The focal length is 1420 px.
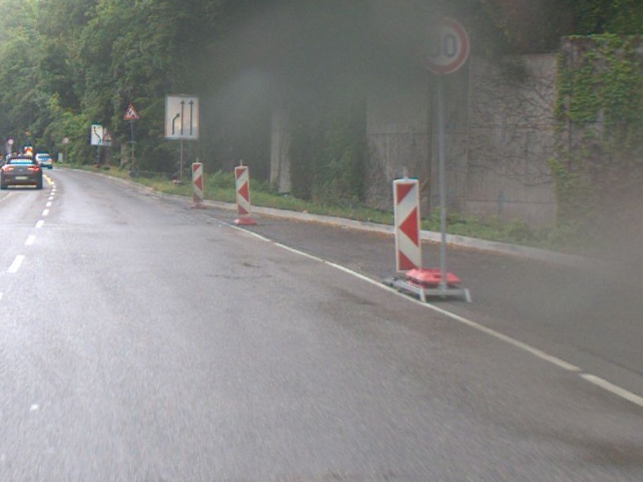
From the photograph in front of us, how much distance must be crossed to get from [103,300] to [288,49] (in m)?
49.1

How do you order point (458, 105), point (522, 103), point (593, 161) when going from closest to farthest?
point (593, 161), point (522, 103), point (458, 105)

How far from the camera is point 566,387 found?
10053mm

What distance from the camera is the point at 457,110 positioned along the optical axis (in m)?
36.0

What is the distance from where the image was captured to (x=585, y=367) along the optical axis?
36.0ft

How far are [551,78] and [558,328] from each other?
17.5m

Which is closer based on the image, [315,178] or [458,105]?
[458,105]

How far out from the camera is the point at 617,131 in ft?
87.4

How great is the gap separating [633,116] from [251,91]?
147 ft

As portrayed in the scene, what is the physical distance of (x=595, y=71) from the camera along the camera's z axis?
2673 centimetres

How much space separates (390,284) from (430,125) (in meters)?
19.0

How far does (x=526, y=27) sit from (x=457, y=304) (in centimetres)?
2043

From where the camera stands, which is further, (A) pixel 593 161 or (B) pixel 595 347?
(A) pixel 593 161

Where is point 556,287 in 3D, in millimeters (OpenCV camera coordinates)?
(2817, 521, 17544)

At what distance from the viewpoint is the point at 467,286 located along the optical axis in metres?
17.6

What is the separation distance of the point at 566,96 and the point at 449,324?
14.0 meters

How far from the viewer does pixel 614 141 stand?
1049 inches

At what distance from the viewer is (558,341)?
12454mm

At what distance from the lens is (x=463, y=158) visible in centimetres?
3590

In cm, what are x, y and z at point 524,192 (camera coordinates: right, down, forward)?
(432, -102, 3096)

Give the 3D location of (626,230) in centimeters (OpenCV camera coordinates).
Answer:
(554, -19, 2660)

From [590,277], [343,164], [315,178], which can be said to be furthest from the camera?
[315,178]

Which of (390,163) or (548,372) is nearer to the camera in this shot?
(548,372)
